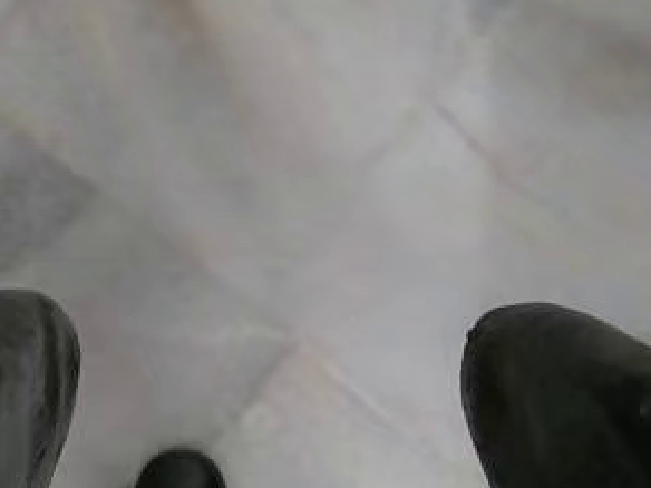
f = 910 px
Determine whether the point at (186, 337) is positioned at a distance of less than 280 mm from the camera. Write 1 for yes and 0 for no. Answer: 0
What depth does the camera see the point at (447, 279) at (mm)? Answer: The point at (447, 279) sits about 652 mm away.
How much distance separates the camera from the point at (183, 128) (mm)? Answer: Roughly 651 mm from the viewpoint.
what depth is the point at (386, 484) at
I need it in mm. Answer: 638 mm or so.
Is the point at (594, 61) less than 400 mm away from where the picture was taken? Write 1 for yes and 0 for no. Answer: 0
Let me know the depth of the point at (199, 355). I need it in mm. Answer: About 638 mm.
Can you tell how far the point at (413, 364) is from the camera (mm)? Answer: It's 647 mm away.
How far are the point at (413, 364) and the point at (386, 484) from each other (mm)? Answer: Close to 87 mm.
